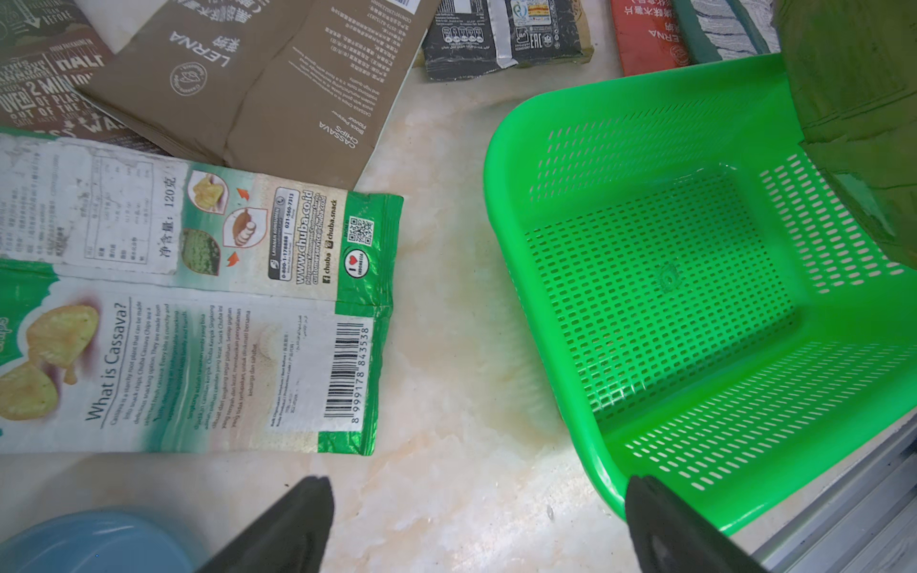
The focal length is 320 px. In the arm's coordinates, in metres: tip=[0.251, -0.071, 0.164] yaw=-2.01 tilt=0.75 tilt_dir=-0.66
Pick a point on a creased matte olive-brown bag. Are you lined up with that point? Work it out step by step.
Creased matte olive-brown bag: pixel (259, 84)
Going straight down, the gripper lands at: (427, 428)
Gap right in the picture ≈ -0.131 m
Gap up in the picture ≈ 0.228 m
Picture right, in the arm's axes = (cos(yaw), sin(yaw)) = (cos(-2.01), sin(-2.01)) = (-0.425, -0.905)
Picture up, in the arm's axes = (-sin(yaw), cos(yaw)) = (0.905, -0.425)
Move = gap right × picture right + gap up × picture up = -0.131 × (-0.425, -0.905) + 0.228 × (0.905, -0.425) = (0.262, 0.022) m
Target = tip + move = (0.251, -0.071) + (0.262, 0.022) = (0.513, -0.049) m
Distance to move = √(0.262² + 0.022²) = 0.263 m
Lined up (within 0.02 m)? 0.263 ≥ 0.02, so no
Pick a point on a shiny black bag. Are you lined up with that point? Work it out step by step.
Shiny black bag: pixel (500, 34)
Going straight down, the gripper lands at: (427, 428)
Gap right in the picture ≈ 0.053 m
Gap up in the picture ≈ 0.315 m
Picture right, in the arm's axes = (cos(yaw), sin(yaw)) = (cos(-2.01), sin(-2.01)) = (-0.425, -0.905)
Picture up, in the arm's axes = (-sin(yaw), cos(yaw)) = (0.905, -0.425)
Move = gap right × picture right + gap up × picture up = 0.053 × (-0.425, -0.905) + 0.315 × (0.905, -0.425) = (0.263, -0.182) m
Target = tip + move = (0.251, -0.071) + (0.263, -0.182) = (0.514, -0.253) m
Distance to move = √(0.263² + (-0.182)²) = 0.320 m
Lined up (within 0.02 m)? 0.320 ≥ 0.02, so no
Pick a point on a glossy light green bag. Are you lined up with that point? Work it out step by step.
Glossy light green bag: pixel (199, 306)
Going straight down, the gripper lands at: (427, 428)
Gap right in the picture ≈ -0.152 m
Gap up in the picture ≈ 0.076 m
Picture right, in the arm's axes = (cos(yaw), sin(yaw)) = (cos(-2.01), sin(-2.01)) = (-0.425, -0.905)
Picture up, in the arm's axes = (-sin(yaw), cos(yaw)) = (0.905, -0.425)
Move = gap right × picture right + gap up × picture up = -0.152 × (-0.425, -0.905) + 0.076 × (0.905, -0.425) = (0.133, 0.105) m
Target = tip + move = (0.251, -0.071) + (0.133, 0.105) = (0.384, 0.034) m
Distance to move = √(0.133² + 0.105²) = 0.169 m
Lined up (within 0.02 m)? 0.169 ≥ 0.02, so no
